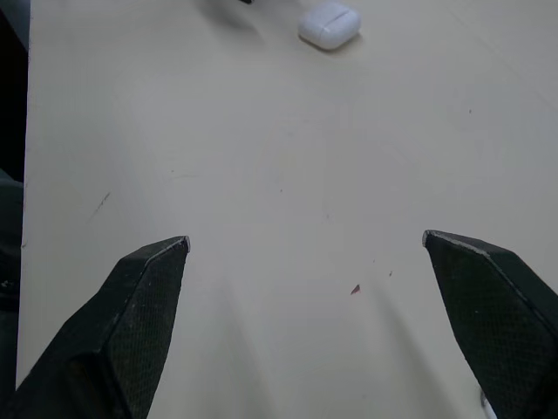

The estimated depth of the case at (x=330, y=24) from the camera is 27.6 cm.
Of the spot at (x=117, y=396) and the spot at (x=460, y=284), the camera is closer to the spot at (x=117, y=396).
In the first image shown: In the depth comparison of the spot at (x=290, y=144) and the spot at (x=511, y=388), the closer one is the spot at (x=511, y=388).
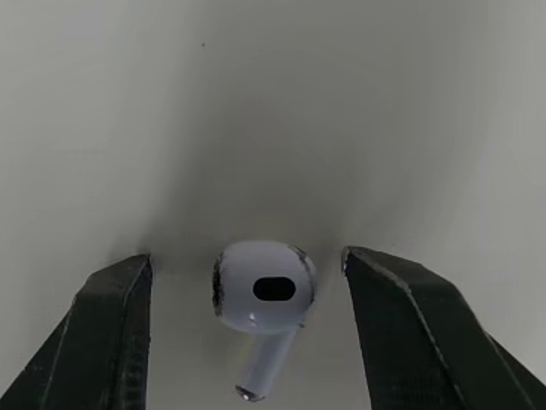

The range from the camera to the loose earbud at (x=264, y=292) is 9.5 cm.
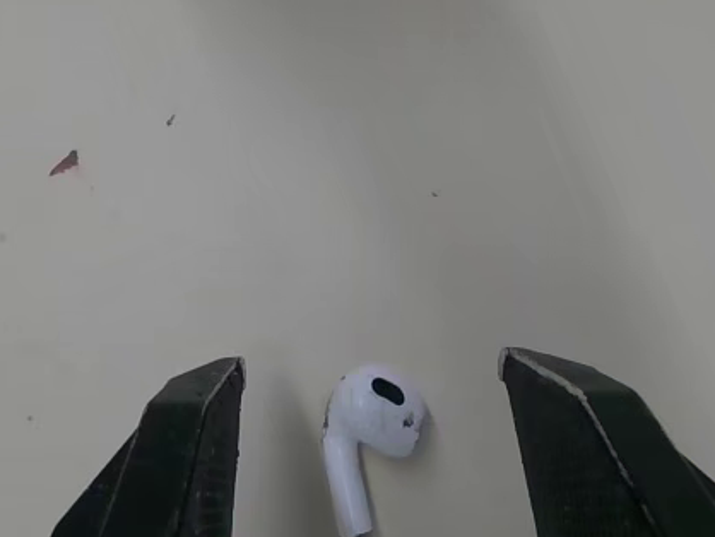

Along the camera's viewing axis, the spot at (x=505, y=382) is 10.5 cm out.
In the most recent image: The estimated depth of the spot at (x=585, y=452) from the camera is 7.4 cm.
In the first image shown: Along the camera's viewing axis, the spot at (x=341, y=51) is 30.0 cm out.
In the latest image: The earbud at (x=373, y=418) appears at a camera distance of 10.9 cm.
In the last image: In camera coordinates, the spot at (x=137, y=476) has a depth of 6.6 cm.
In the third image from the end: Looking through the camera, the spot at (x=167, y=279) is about 8.5 cm away.
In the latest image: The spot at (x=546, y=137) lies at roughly 13.4 cm from the camera.
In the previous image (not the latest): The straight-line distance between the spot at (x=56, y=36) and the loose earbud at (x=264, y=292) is 5.0 cm.
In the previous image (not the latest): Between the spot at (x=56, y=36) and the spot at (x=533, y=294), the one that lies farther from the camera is the spot at (x=533, y=294).
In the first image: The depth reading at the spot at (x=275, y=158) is 22.7 cm.
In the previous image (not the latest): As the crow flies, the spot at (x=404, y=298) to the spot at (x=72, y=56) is 5.7 cm.
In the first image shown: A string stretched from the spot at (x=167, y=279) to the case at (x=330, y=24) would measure 26.6 cm.
